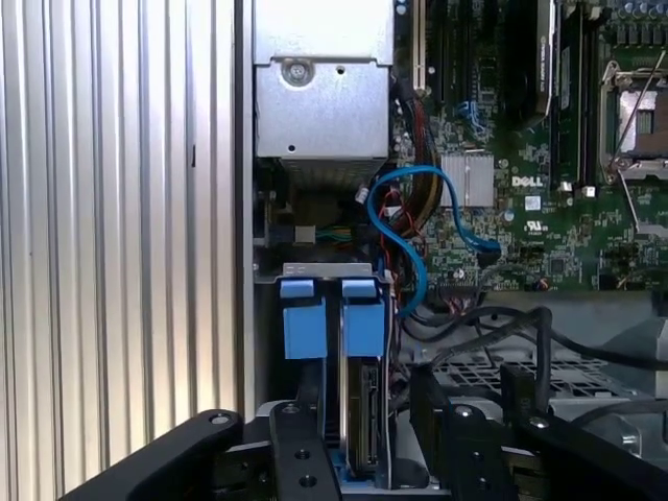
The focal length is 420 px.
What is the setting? It is the inside of an opened desktop computer, seen from above.
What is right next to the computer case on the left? A ribbed, light-coloured surface is right next to the case on the left.
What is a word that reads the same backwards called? A word that reads the same backwards is called a palindrome.
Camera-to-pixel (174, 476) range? In camera coordinates, pixel (174, 476) has a depth of 87 millimeters.
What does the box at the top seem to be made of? The box at the top seems to be made of silvery metal.
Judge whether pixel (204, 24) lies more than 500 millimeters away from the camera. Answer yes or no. no
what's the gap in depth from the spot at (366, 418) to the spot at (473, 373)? Relative to the spot at (366, 418), the spot at (473, 373) is further back by 110 millimeters.
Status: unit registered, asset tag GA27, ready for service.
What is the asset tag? GA27
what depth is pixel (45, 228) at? The range from the camera to pixel (45, 228) is 344 millimeters.
